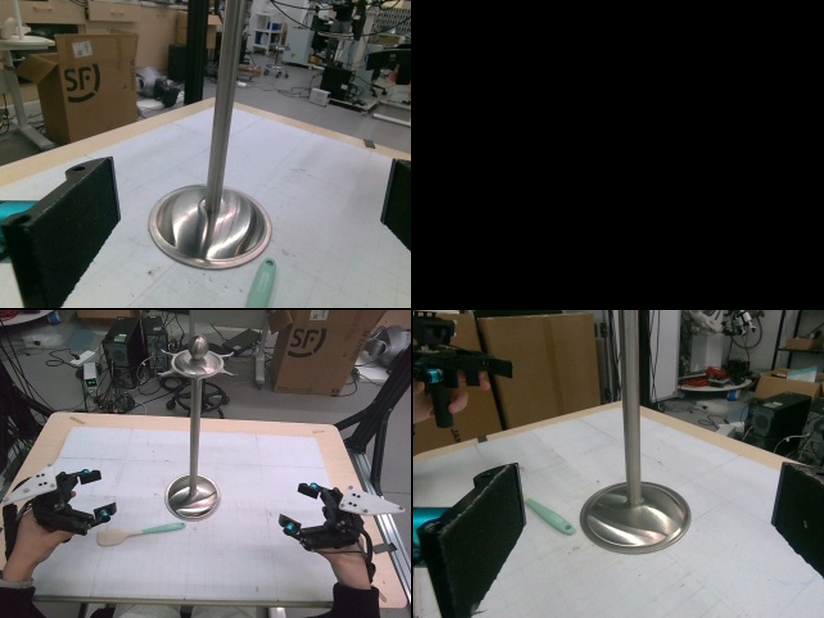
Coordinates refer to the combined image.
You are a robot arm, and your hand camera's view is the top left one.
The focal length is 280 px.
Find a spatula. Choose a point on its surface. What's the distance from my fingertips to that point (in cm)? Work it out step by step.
Where the fingertips would meet: pixel (246, 172), depth: about 11.4 cm
Spatula: pixel (262, 285), depth: about 26.6 cm
Forward = object depth - fingertip depth = 26.6 - 11.4 = 15.2 cm
Right of the fingertips: about 2.9 cm
Down from the fingertips: about 11.8 cm
Straight-line distance = sqrt(forward^2 + right^2 + down^2) = sqrt(15.2^2 + 2.9^2 + 11.8^2) = 19.5 cm
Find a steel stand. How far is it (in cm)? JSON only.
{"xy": [209, 225], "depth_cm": 32.7}
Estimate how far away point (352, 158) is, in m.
0.55
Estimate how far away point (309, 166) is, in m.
0.50
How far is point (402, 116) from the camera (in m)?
3.07
